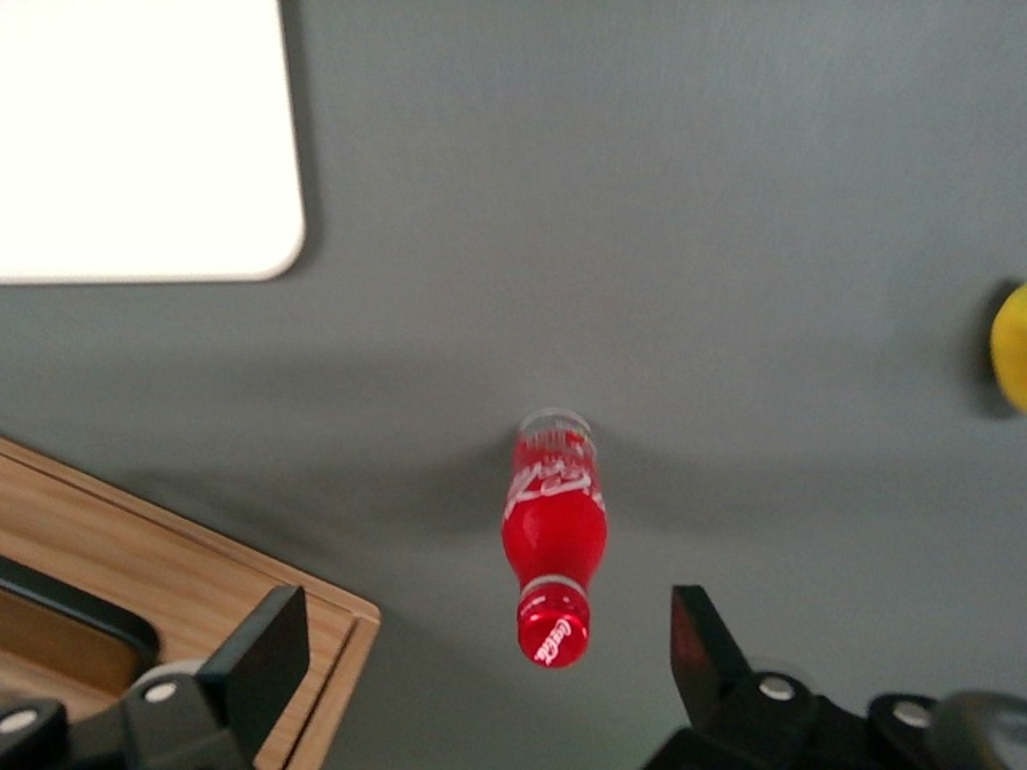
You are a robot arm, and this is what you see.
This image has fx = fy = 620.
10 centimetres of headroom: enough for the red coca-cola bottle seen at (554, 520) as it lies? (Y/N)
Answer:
N
